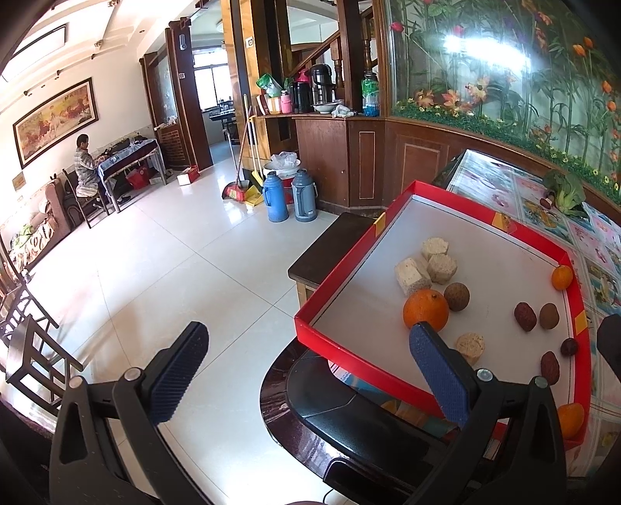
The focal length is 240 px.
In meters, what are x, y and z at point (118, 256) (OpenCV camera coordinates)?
(-1.642, 0.004, 1.590)

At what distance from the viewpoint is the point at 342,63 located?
113.0 cm

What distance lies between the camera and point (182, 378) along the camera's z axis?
73mm

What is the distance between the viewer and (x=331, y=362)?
14.9cm

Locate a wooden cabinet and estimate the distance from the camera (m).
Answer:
(368, 163), 1.409 m

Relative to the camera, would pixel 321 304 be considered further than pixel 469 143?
No

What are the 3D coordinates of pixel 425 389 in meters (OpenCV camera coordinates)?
(0.075, 0.085, 0.122)

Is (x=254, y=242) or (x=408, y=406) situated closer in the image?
(x=408, y=406)

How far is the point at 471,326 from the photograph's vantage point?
0.491 ft

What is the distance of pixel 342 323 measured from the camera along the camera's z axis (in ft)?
0.551

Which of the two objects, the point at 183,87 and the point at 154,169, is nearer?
the point at 183,87

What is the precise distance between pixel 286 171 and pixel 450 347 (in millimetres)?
1660

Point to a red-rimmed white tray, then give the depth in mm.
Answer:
(333, 329), 164 mm

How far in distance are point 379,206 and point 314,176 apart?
50.5 centimetres

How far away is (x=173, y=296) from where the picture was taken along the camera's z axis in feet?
3.981

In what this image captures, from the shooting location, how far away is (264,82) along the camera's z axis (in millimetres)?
1396

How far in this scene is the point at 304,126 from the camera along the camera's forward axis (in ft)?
4.670

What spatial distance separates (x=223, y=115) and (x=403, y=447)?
4314mm

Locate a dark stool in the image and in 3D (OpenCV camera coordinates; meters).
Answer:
(329,240), at (0.063, -0.046, 0.701)

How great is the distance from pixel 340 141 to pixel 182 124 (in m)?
2.627
